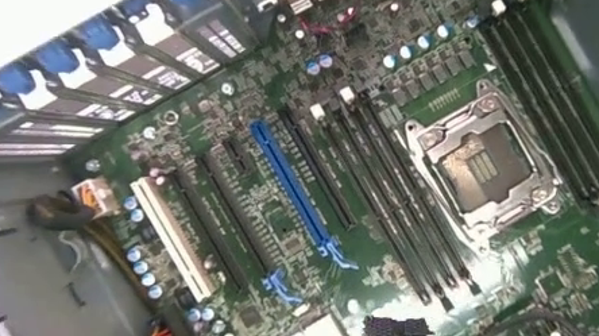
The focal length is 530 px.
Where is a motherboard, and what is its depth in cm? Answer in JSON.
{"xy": [408, 157], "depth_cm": 35.4}
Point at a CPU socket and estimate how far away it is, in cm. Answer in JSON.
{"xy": [483, 163], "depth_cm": 35.7}
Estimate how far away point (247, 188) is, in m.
0.350
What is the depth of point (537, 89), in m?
0.359
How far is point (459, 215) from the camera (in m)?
0.354
